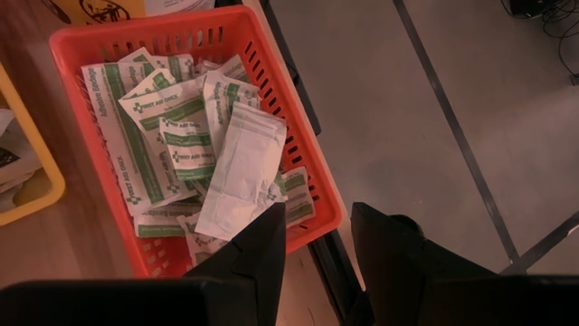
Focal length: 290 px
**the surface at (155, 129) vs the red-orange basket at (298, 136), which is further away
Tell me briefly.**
The red-orange basket at (298, 136) is further.

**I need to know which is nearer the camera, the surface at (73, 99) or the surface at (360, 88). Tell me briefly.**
The surface at (73, 99) is the nearer one.

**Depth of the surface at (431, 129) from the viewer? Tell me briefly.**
Close to 145.8 centimetres.

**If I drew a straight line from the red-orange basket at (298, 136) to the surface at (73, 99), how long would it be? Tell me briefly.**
Approximately 12.1 centimetres.

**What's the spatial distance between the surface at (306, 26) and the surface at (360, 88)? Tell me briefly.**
That's roughly 37.6 centimetres.

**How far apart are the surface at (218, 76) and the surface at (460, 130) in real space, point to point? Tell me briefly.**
Close to 164.9 centimetres.

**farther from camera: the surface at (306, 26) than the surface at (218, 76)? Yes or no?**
yes

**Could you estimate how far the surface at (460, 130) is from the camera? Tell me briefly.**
I'd say 153.7 centimetres.

